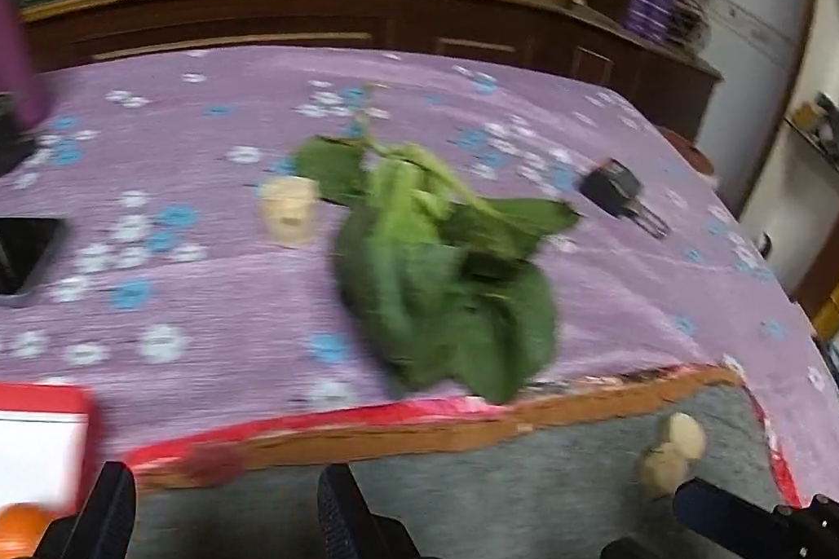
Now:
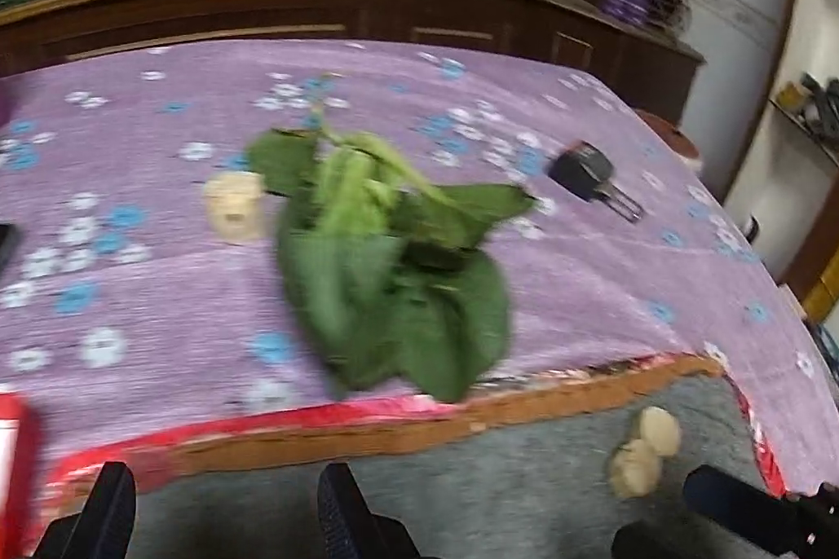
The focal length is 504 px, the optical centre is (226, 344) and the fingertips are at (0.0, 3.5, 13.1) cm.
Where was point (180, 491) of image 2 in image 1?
[236, 486]
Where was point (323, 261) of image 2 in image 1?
[385, 266]
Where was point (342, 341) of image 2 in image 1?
[407, 343]
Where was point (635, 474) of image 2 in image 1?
[665, 475]
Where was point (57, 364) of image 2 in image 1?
[115, 359]
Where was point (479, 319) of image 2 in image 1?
[528, 326]
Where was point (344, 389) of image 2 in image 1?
[403, 389]
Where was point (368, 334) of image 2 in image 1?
[426, 338]
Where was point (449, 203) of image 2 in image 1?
[497, 215]
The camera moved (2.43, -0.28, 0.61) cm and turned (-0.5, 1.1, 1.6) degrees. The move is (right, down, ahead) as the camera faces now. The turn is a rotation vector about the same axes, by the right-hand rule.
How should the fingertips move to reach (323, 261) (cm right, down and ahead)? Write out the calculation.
In image 1: (385, 266)
Lens distortion: too large to triangulate
Estimated depth: about 19.7 cm
Right of the camera = (x - centre x) * depth / focal length = (323 - 226) * 19.7 / 504 = 3.8 cm
Down from the camera = (y - centre y) * depth / focal length = (261 - 344) * 19.7 / 504 = -3.2 cm
From the fingertips = (right, down, depth) - fingertips = (3.8, -3.2, 19.7) - (0.0, 3.5, 13.1) = (3.8, -6.7, 6.6) cm
Between the fingers? no
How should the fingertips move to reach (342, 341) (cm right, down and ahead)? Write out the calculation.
In image 1: (407, 343)
Lens distortion: too large to triangulate
Estimated depth: about 18.6 cm
Right of the camera = (x - centre x) * depth / focal length = (342 - 226) * 18.6 / 504 = 4.3 cm
Down from the camera = (y - centre y) * depth / focal length = (341 - 344) * 18.6 / 504 = -0.1 cm
From the fingertips = (right, down, depth) - fingertips = (4.3, -0.1, 18.6) - (0.0, 3.5, 13.1) = (4.3, -3.6, 5.5) cm
Between the fingers? no
